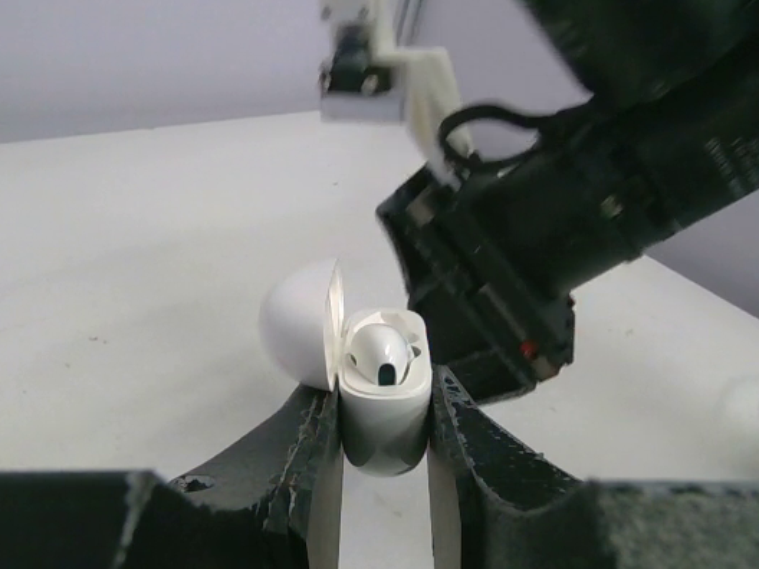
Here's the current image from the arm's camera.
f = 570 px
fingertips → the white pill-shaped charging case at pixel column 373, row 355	30mm
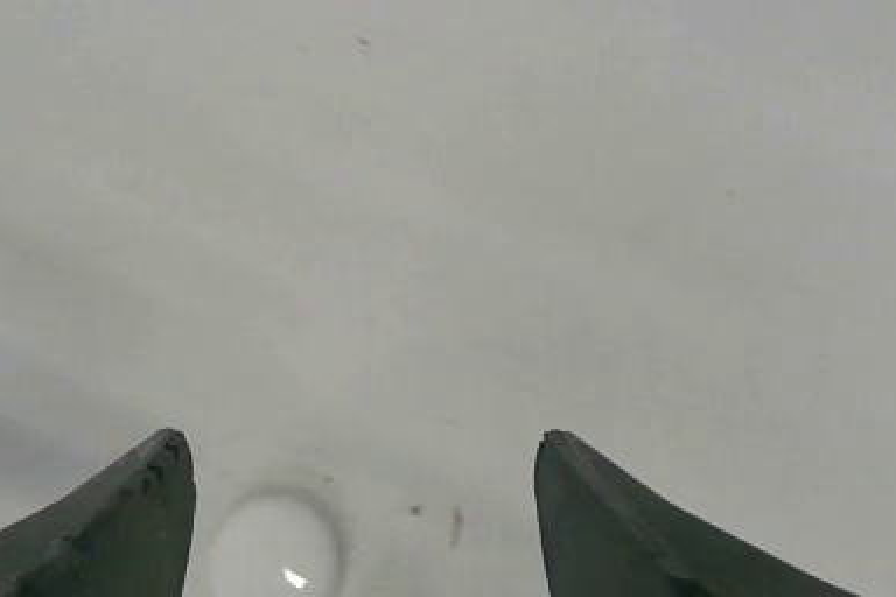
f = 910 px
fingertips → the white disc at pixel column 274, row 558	187mm
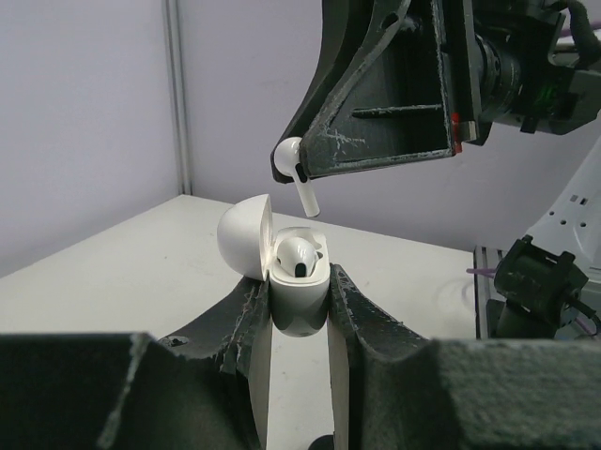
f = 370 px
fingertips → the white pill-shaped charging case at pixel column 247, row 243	39mm
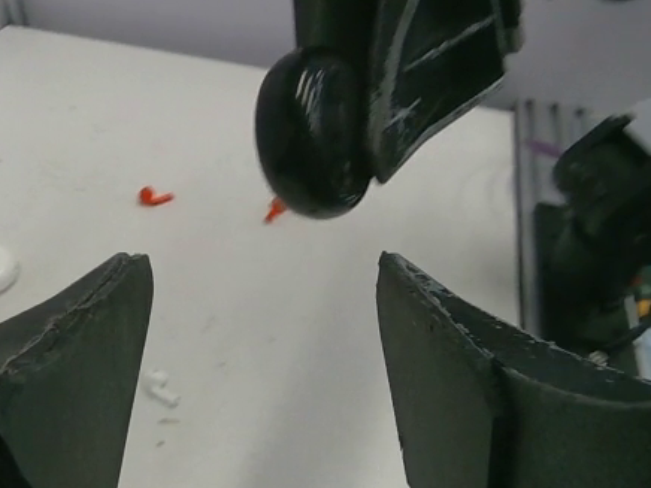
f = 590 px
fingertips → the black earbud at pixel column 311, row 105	44mm
